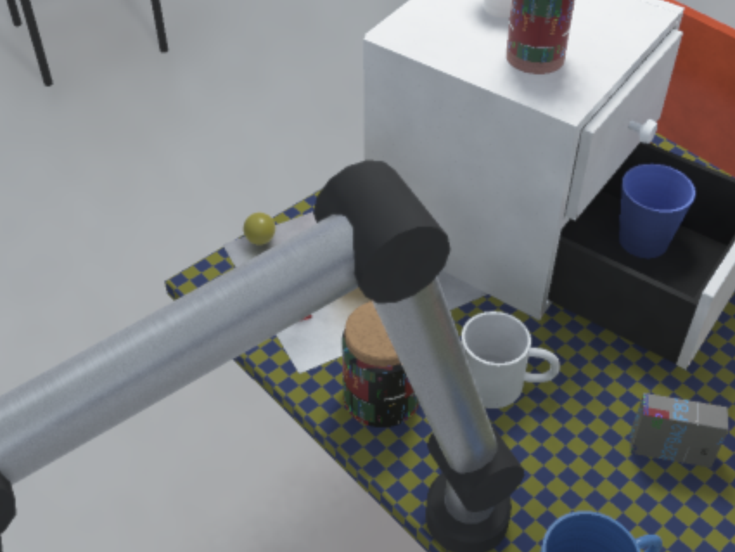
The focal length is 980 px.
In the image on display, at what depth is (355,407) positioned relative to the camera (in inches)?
42.72

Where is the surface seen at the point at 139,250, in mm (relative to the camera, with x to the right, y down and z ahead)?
(-593, -68, 2537)

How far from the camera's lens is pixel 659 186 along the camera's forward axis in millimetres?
1246

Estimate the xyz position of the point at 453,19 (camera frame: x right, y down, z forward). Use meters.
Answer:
(0.100, -0.295, 1.113)

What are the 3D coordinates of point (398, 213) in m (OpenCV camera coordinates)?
(0.020, -0.039, 0.613)

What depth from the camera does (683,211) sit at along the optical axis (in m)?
1.186

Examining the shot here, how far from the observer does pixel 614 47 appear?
42.34 inches

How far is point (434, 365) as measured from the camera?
747mm

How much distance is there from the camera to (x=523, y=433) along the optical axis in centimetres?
109.5

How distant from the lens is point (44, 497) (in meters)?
2.054

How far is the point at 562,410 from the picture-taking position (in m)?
1.115

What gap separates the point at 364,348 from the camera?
3.335 ft
